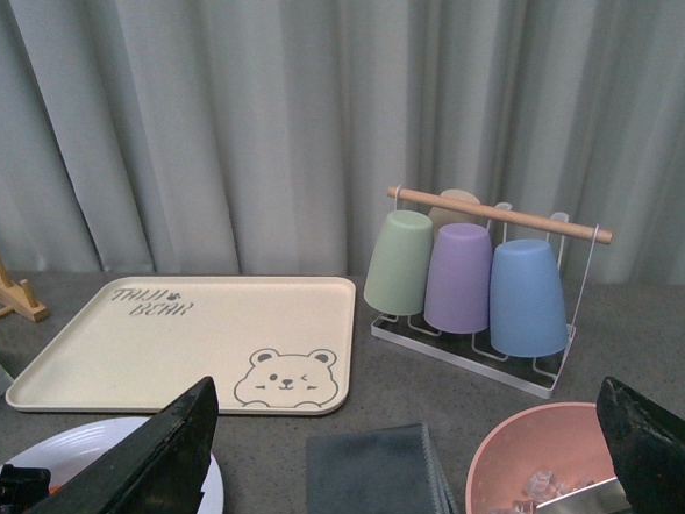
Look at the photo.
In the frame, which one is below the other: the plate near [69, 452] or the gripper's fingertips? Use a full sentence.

In the frame, the plate near [69, 452] is below the gripper's fingertips.

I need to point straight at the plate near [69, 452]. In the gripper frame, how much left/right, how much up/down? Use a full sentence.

To line the gripper up with the plate near [69, 452] in its own frame, it should move 10.8 inches to the left and 10.8 inches down.

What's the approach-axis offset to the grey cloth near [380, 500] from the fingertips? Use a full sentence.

The axial distance from the jaws to the grey cloth near [380, 500] is 6.8 inches.

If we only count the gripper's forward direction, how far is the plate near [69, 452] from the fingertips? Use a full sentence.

The forward offset of the plate near [69, 452] from the gripper's fingertips along the gripper's pointing direction is 8.3 inches.

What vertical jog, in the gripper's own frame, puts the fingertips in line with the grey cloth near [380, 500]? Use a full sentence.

Measured in the wrist cam image, the grey cloth near [380, 500]'s vertical distance from the end effector's aim line is 11.3 inches down.

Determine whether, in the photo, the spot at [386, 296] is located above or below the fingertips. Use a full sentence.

The spot at [386, 296] appears above the fingertips in the photo.

